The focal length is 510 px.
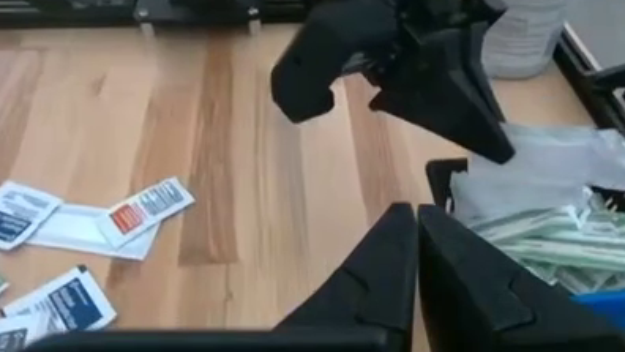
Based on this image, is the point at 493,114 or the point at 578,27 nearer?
the point at 493,114

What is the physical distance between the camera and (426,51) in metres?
0.24

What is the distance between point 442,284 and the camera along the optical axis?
8.1 cm

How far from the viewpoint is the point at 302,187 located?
39.9 cm

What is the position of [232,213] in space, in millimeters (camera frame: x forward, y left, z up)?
(384, 57, -27)

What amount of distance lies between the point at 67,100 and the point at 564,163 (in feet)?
1.33

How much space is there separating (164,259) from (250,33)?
0.27m

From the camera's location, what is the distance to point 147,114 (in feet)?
1.49

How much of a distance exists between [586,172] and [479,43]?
93mm

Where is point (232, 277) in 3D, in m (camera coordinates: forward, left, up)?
(0.350, 0.051, -0.066)

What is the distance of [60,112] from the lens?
1.489 feet

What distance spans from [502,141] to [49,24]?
472 millimetres

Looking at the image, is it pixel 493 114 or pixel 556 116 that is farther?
pixel 556 116

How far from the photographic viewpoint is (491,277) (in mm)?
71

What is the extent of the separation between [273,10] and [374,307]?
512mm

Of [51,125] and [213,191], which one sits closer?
[213,191]

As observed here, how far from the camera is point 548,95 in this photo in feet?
1.54

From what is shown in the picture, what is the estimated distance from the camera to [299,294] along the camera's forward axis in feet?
1.12

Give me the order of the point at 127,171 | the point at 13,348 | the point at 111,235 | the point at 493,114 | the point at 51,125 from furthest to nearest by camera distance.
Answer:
the point at 51,125, the point at 127,171, the point at 111,235, the point at 13,348, the point at 493,114

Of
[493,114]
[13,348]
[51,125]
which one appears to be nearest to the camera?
[493,114]

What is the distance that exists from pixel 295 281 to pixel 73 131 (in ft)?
0.76

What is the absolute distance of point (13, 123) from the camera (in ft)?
1.46

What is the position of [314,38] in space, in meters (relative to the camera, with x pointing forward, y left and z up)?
(0.211, -0.001, 0.057)
